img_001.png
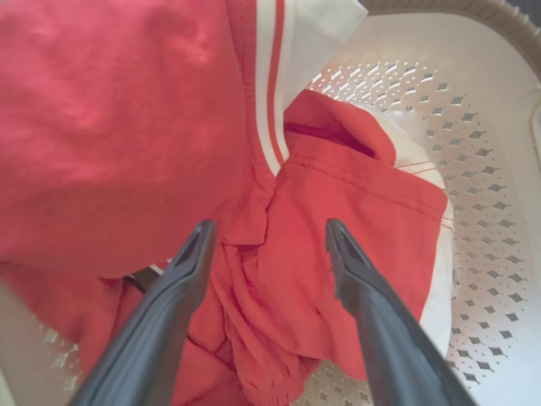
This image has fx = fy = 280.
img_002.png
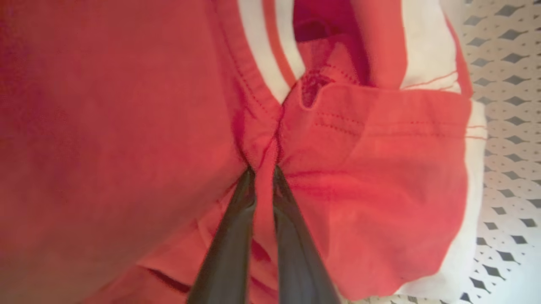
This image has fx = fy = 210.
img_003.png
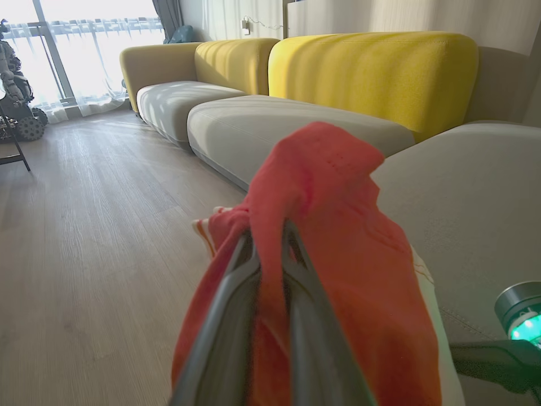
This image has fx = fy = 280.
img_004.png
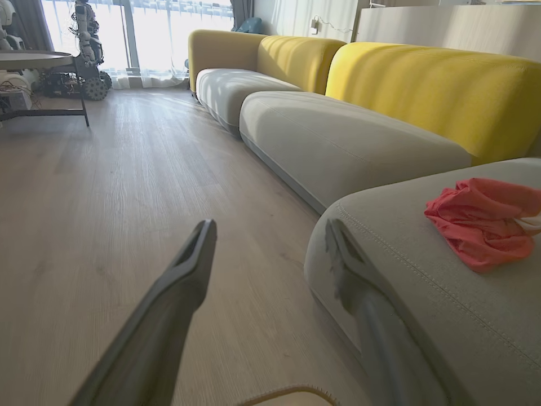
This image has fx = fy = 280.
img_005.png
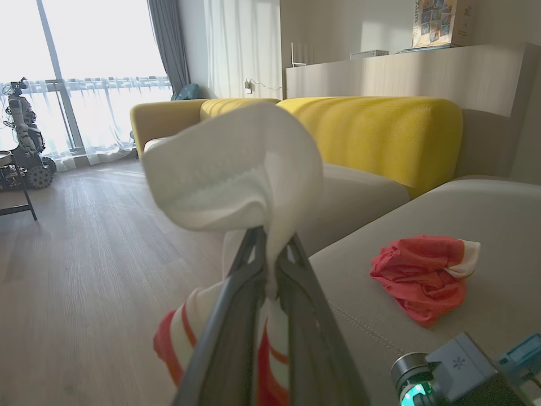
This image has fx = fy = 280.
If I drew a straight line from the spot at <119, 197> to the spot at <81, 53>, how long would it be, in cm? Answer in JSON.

{"estimate_cm": 203.0}

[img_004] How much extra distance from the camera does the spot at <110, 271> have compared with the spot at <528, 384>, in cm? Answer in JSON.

{"estimate_cm": 51.7}

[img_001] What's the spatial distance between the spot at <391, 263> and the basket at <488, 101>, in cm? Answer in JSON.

{"estimate_cm": 11.0}

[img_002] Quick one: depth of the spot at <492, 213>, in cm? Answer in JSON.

{"estimate_cm": 13.4}

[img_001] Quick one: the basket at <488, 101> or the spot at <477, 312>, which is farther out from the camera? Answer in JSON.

{"estimate": "spot at <477, 312>"}

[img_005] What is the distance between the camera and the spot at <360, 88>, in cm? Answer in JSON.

{"estimate_cm": 157.3}

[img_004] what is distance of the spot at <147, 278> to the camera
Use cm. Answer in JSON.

{"estimate_cm": 80.3}

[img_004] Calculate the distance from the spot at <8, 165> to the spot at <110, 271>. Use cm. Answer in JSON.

{"estimate_cm": 105.6}

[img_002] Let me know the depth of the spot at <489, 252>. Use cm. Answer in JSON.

{"estimate_cm": 12.9}

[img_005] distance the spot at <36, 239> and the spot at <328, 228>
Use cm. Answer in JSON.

{"estimate_cm": 167.1}

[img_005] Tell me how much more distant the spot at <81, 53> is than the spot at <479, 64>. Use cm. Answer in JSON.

{"estimate_cm": 190.2}

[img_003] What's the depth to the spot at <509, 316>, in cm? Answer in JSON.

{"estimate_cm": 17.3}

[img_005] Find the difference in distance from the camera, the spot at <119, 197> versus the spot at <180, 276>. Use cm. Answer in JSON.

{"estimate_cm": 96.9}

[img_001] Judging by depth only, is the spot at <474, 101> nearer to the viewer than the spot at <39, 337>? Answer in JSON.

{"estimate": false}

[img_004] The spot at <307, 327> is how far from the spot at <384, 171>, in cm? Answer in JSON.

{"estimate_cm": 50.4}

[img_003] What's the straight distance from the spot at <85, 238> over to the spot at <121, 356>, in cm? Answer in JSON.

{"estimate_cm": 61.9}

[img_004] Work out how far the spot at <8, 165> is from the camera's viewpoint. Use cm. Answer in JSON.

{"estimate_cm": 134.6}

